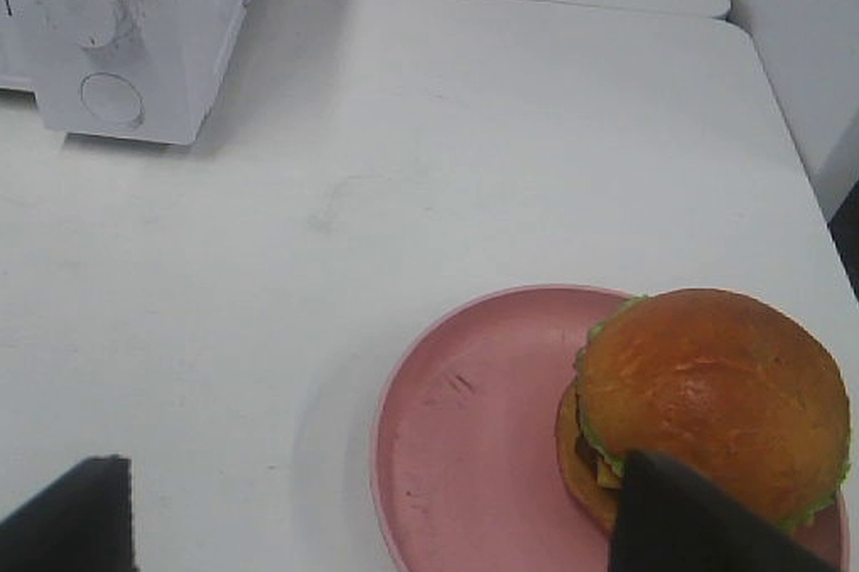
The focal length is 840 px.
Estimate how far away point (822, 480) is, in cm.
32.7
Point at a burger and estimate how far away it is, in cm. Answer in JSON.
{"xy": [713, 397], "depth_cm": 32.4}
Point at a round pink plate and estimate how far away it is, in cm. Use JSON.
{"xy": [476, 496], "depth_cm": 39.0}
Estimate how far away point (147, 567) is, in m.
0.365
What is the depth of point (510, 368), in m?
0.437
